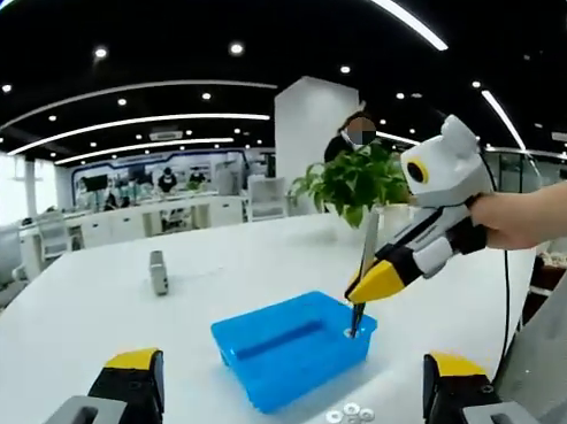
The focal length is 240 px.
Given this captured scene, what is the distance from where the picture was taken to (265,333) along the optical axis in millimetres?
293

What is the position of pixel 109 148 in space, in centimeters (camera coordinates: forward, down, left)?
(455.8, -162.4, 413.4)

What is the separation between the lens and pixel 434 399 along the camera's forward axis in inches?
2.17

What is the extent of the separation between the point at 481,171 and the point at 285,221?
1.08 meters

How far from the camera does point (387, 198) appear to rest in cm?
69.5

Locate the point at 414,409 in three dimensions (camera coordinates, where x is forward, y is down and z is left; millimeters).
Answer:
(153, 193, -130)

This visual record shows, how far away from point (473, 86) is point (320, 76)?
247.1 cm

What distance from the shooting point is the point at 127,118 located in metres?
3.87

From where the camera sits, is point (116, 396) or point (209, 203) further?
point (209, 203)

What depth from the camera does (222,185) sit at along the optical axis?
368.7 cm

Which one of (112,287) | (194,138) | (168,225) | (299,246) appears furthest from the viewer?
(194,138)

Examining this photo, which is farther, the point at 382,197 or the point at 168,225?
the point at 168,225

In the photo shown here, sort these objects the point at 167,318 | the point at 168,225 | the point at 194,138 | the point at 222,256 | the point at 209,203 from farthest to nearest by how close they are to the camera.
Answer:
1. the point at 194,138
2. the point at 168,225
3. the point at 209,203
4. the point at 222,256
5. the point at 167,318

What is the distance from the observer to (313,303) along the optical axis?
1.093 ft

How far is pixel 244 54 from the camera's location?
107.85 inches

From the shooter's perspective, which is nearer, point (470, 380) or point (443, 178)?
point (470, 380)

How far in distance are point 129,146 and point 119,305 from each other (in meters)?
5.73

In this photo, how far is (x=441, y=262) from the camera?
165mm

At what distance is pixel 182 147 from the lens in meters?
5.12

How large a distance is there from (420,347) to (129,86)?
4.33m

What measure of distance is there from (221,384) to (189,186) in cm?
528.7

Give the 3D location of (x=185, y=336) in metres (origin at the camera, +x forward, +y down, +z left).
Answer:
(0.310, 0.183, 0.151)

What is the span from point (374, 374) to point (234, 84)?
413.6 centimetres
